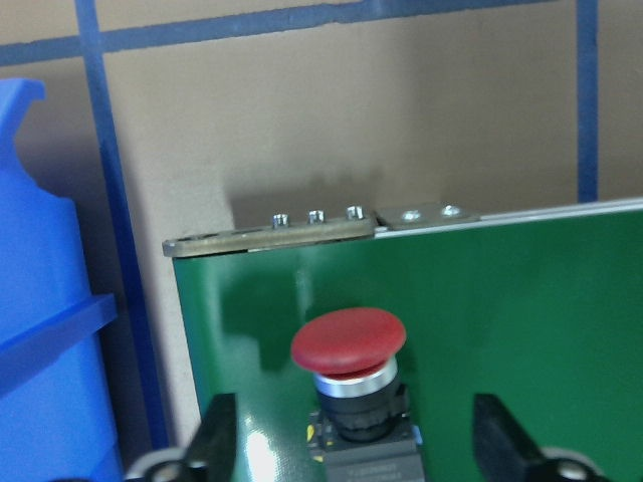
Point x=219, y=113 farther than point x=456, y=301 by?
Around 5.8 centimetres

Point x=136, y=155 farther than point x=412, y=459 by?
Around 7.5 centimetres

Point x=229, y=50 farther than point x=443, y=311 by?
Around 5.1 centimetres

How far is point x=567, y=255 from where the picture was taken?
Around 17.3 centimetres

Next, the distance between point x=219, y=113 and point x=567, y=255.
Around 17.0 centimetres

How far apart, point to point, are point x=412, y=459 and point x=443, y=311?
Around 5.4 centimetres

